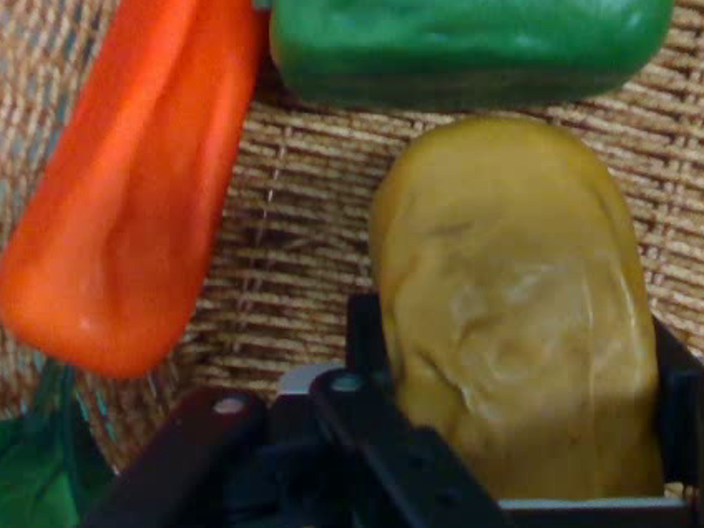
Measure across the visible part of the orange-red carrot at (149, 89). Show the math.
Actual size ~ 3.6 cm
Edge pixels: (93, 64), (242, 131)
Size in pixels = sqrt((242 - 93)**2 + (131 - 64)**2) = 163 px
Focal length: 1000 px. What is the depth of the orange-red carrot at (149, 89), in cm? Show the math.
Depth = focal length * actual size / size in pixels = 1000 * 3.6 / 163 = 22.1 cm
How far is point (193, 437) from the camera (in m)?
0.14
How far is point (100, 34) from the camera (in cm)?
24.8
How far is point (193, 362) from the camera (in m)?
0.25
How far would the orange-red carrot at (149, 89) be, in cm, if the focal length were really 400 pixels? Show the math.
Depth = focal length * actual size / size in pixels = 400 * 3.6 / 163 = 8.8 cm
